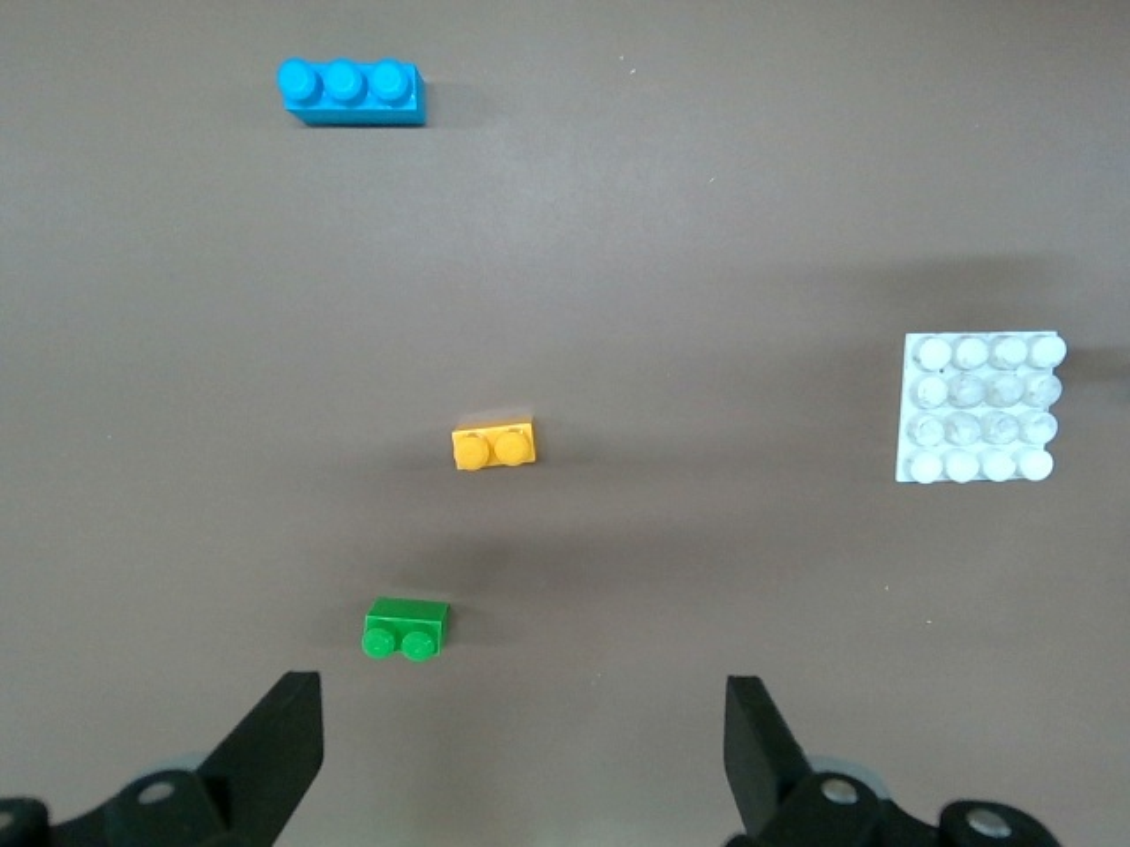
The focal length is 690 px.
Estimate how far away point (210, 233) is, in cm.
53.4
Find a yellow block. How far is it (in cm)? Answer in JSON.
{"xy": [497, 447], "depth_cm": 52.9}
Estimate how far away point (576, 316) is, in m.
0.556
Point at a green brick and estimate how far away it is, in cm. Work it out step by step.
Position in the image: (408, 629)
Edges: (365, 626), (446, 633)
Size in the image = √((446 - 365)² + (633 - 626)²) = 81 px
True size ≈ 6.5 cm
Depth = focal length · true size / size in the image = 690 · 6.5 / 81 = 55.4 cm
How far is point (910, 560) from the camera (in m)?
0.605
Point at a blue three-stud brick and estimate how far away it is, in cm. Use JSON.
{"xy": [350, 90], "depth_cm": 47.3}
